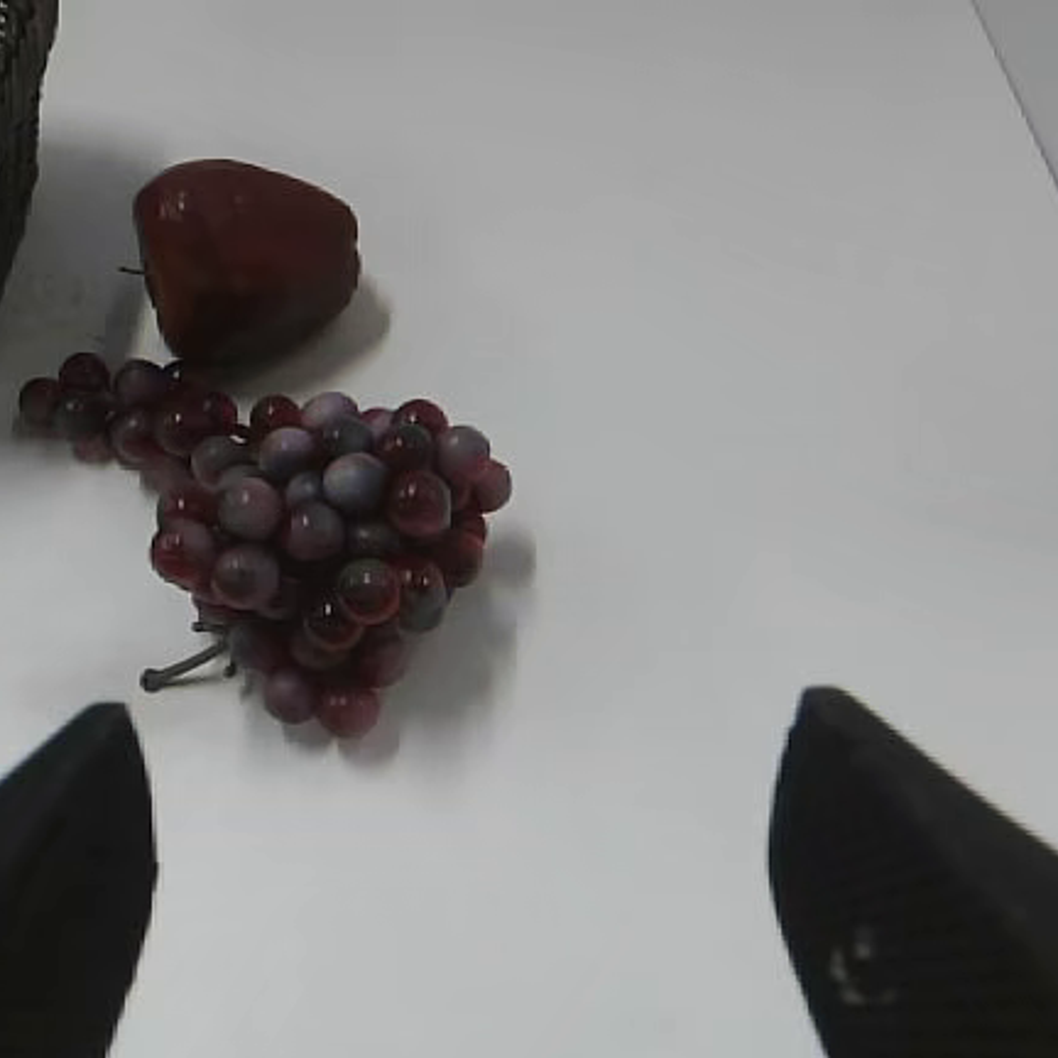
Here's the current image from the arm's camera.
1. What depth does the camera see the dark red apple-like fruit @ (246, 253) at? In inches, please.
17.1 inches
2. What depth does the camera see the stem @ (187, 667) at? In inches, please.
15.2 inches
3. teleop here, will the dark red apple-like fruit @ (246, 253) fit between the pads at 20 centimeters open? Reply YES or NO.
YES
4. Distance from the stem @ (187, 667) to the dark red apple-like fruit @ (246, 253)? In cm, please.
15.2 centimeters
